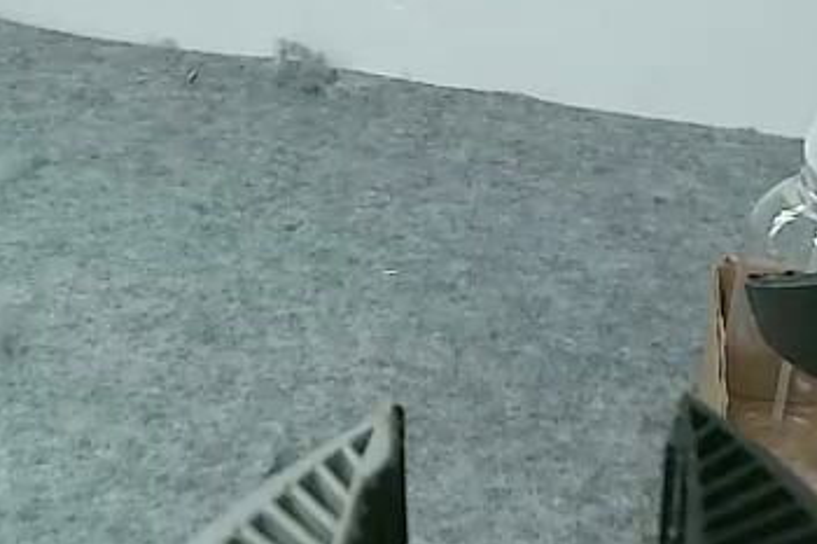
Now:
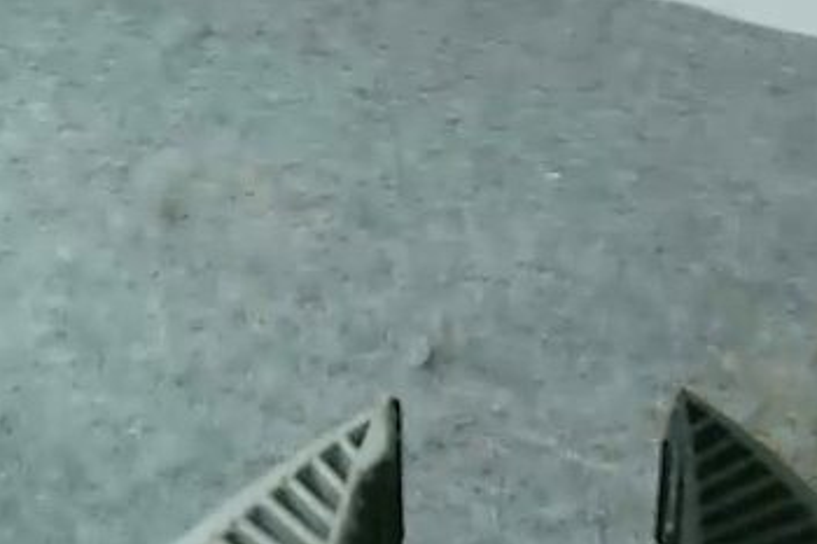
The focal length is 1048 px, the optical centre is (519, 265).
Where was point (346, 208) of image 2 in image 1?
[188, 325]
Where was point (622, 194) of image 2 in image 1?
[457, 284]
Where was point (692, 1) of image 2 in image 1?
[518, 90]
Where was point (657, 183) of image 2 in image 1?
[490, 269]
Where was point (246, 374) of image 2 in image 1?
[90, 502]
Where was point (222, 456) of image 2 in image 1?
out of view
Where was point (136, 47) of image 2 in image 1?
out of view
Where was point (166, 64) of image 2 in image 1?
out of view
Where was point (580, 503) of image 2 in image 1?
out of view
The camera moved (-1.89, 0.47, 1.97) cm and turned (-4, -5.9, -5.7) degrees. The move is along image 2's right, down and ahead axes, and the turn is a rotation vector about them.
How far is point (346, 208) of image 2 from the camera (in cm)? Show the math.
In image 1: (188, 325)
Lens distortion: small
With the camera's turn undone = (188, 325) rotated by (4, 5.9, 5.7) degrees = (303, 224)
Shift in x = 303 - 346 = -43 px
Pixels from centre = 303 - 519 = -216 px
Depth = (focal length * move right - pixels from centre * move ahead) / shift = (1048 * (-1.89) - (-216) * 1.97) / (-43) = (-1980.72 - (-425.52)) / (-43) = -1555.2 / (-43) = 36.2 cm
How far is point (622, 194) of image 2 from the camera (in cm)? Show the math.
In image 1: (457, 284)
Lens distortion: small
With the camera's turn undone = (457, 284) rotated by (4, 5.9, 5.7) degrees = (567, 210)
Shift in x = 567 - 622 = -55 px
Pixels from centre = 567 - 519 = 48 px
Depth = (focal length * move right - pixels from centre * move ahead) / shift = (1048 * (-1.89) - 48 * 1.97) / (-55) = (-1980.72 - 94.56) / (-55) = -2075.28 / (-55) = 37.7 cm
